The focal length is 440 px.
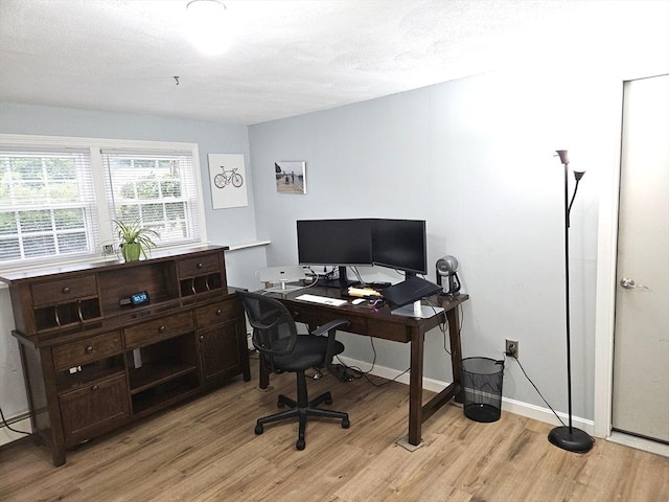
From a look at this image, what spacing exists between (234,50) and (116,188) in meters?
1.90

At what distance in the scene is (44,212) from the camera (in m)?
3.08

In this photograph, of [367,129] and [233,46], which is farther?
[367,129]

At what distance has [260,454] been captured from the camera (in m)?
2.68

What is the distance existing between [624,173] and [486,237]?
84 centimetres

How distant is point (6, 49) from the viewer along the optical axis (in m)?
1.92

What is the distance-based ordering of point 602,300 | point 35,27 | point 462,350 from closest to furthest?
point 35,27 < point 602,300 < point 462,350

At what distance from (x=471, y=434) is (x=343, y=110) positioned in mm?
2510

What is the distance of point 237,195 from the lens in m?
4.23

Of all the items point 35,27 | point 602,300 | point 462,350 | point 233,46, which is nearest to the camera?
point 35,27

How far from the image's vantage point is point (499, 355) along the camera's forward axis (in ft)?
9.77

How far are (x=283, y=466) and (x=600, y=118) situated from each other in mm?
2637

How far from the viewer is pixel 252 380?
3.74 metres

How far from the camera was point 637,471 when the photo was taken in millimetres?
2322

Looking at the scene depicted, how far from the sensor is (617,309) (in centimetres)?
254

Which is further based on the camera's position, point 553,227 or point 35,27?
point 553,227

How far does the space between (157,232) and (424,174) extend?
2.23 m

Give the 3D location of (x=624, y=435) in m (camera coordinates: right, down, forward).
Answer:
(1.71, 1.09, 2.61)

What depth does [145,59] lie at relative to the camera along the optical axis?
6.97ft

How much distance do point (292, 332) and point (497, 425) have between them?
1453 mm

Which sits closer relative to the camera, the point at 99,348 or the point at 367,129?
the point at 99,348

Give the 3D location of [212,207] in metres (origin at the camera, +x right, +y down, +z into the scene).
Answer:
(-1.11, -0.40, 4.03)

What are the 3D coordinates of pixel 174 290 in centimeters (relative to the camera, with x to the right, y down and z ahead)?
(-125, 31, 345)
